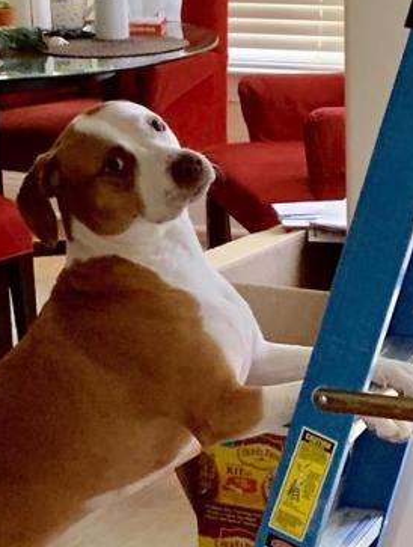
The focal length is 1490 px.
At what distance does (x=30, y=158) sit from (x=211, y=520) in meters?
2.20

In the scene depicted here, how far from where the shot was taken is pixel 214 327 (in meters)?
1.95

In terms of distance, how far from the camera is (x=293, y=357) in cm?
207

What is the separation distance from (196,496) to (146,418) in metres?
0.66

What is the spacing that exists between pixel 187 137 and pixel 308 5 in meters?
0.87

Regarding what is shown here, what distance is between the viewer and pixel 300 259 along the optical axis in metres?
2.92

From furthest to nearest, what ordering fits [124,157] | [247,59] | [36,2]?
[247,59]
[36,2]
[124,157]

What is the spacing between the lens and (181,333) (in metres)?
1.93

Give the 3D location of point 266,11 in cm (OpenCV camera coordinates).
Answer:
(21, -92, 531)

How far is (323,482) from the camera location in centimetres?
187

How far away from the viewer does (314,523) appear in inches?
74.0

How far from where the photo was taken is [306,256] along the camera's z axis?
116 inches

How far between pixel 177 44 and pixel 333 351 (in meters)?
2.50

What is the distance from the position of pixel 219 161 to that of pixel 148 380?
2.33 m

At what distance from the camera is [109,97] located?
4.60 m

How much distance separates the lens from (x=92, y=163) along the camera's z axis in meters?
1.89

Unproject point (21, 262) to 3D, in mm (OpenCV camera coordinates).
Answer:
(-483, -27, 3919)

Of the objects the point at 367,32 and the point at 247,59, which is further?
the point at 247,59

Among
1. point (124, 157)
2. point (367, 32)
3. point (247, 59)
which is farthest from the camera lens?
point (247, 59)

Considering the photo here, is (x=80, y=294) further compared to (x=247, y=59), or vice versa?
(x=247, y=59)

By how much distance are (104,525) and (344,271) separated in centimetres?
138

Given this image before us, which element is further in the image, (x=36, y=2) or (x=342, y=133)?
(x=36, y=2)

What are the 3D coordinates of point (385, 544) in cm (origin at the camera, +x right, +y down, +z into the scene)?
(30, 45, 246)
